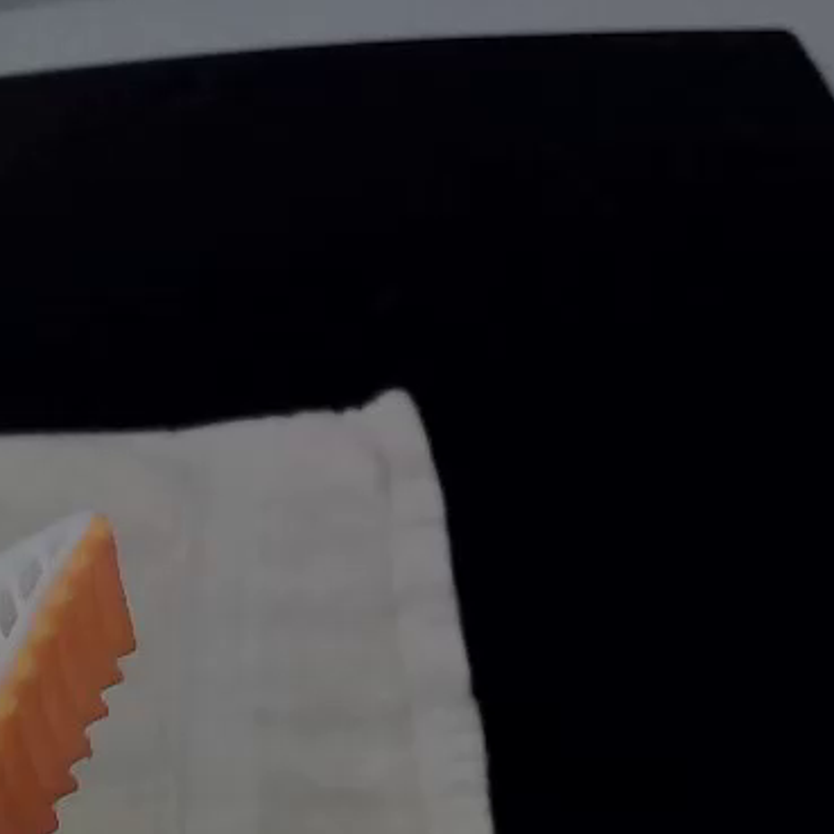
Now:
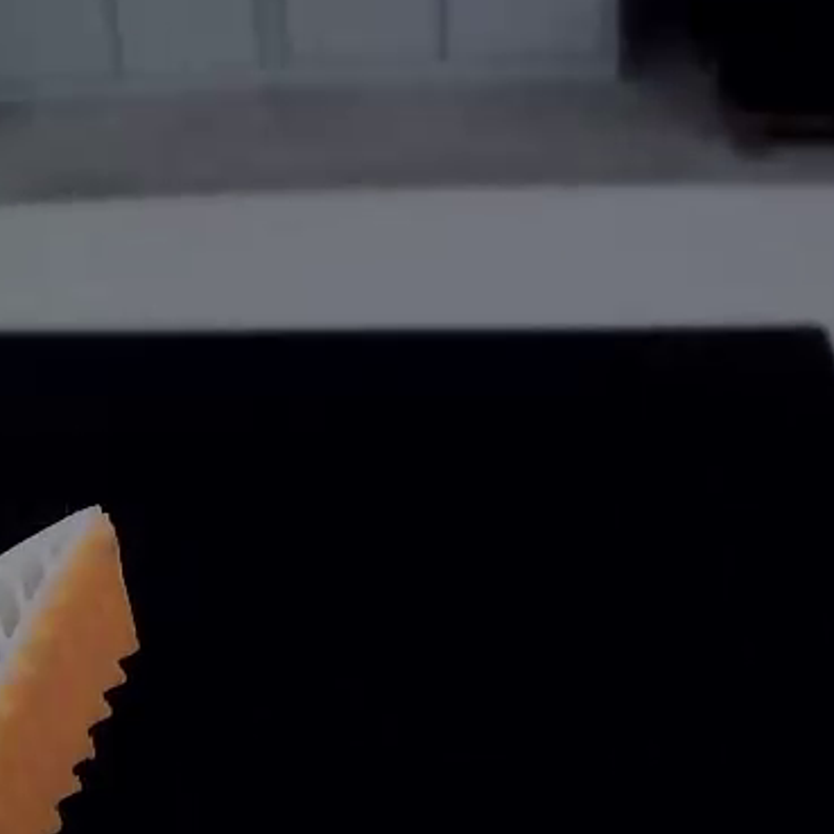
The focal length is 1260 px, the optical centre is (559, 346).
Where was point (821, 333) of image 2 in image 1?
[790, 35]
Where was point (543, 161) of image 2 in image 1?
hidden
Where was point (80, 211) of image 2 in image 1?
[80, 2]
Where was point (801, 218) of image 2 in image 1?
out of view
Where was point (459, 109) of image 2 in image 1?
hidden
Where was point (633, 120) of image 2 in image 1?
hidden
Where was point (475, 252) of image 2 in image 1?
out of view
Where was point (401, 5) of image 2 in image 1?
out of view
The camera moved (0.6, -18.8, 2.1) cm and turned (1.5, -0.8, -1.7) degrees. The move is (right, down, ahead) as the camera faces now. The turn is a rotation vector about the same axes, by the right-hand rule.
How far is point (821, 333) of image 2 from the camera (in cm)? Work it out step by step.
In image 1: (790, 35)
Lens distortion: too large to triangulate
Depth by eye ~ 83.2 cm
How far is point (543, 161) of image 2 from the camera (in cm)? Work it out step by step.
In image 1: hidden, so can't triangulate
Depth by eye ~ 305.7 cm
